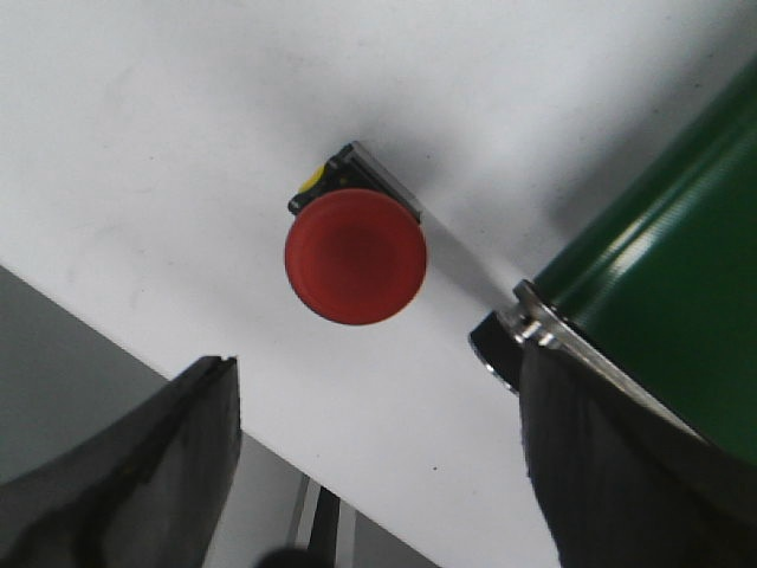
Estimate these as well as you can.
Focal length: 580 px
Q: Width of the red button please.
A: 38 mm
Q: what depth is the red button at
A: 153 mm
